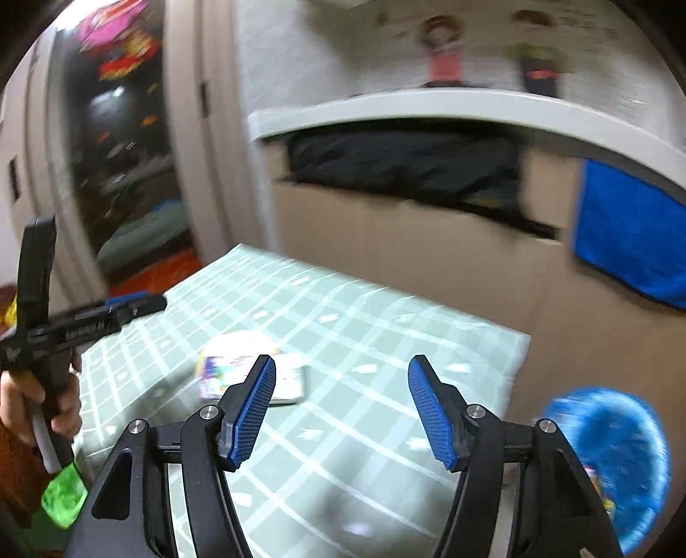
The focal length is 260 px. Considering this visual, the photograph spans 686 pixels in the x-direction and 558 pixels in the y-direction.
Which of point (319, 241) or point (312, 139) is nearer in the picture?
point (312, 139)

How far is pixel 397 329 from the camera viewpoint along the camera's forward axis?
0.337 m

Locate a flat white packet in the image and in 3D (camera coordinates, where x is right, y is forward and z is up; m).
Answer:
(292, 382), at (-0.053, 0.272, -0.099)

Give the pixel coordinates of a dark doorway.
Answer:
(124, 150)

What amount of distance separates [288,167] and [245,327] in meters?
0.599

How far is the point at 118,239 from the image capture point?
0.963 metres

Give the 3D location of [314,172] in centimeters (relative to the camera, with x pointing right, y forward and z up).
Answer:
(-7.5, 69.2, 33.5)

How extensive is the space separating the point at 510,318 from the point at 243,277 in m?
0.551

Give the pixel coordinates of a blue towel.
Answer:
(630, 241)

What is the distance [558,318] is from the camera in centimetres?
37.5

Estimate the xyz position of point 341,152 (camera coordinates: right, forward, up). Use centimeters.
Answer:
(0.0, 59.0, 34.1)

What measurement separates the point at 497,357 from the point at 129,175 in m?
2.427

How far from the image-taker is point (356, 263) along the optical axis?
76.0cm

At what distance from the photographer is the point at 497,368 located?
0.273 m

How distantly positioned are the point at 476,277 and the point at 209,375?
499mm

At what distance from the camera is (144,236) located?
3.394 ft

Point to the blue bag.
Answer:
[618, 464]

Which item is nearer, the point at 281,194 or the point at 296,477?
the point at 296,477

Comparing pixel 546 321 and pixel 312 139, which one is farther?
pixel 312 139

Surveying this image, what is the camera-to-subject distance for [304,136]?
65.3 centimetres

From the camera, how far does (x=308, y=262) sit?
0.952 m
